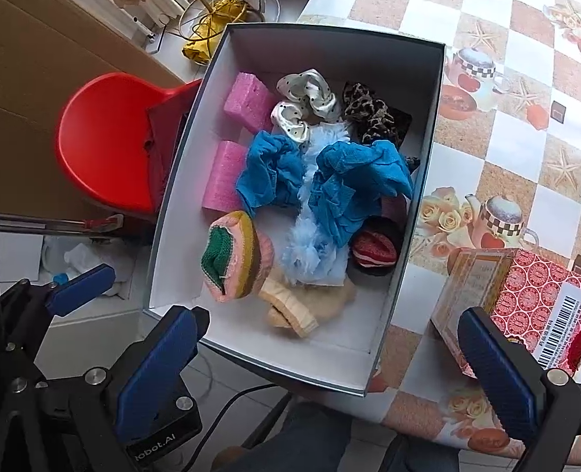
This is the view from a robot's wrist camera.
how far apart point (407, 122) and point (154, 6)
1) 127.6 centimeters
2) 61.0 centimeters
1) 127.6 centimeters
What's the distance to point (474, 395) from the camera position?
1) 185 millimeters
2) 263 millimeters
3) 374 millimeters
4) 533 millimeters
2) 263 millimeters
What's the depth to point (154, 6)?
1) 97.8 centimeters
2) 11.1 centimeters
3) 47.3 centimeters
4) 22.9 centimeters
1) 97.8 centimeters
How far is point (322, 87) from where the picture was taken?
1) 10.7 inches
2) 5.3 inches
1) 10.7 inches
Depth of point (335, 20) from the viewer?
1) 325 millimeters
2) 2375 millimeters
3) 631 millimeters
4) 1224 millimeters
1) 325 millimeters
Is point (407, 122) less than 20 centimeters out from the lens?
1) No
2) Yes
1) No
